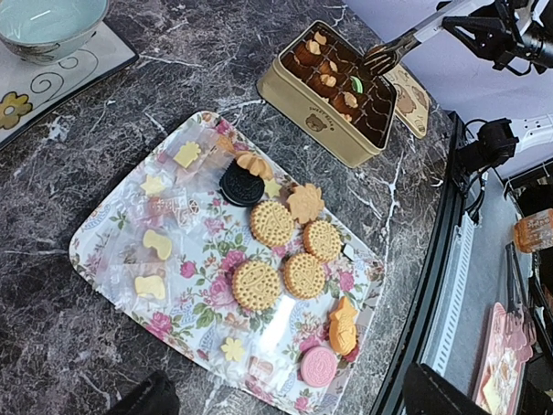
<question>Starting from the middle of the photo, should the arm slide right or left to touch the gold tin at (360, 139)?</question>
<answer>right</answer>
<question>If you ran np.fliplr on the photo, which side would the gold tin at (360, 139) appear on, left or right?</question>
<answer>left</answer>
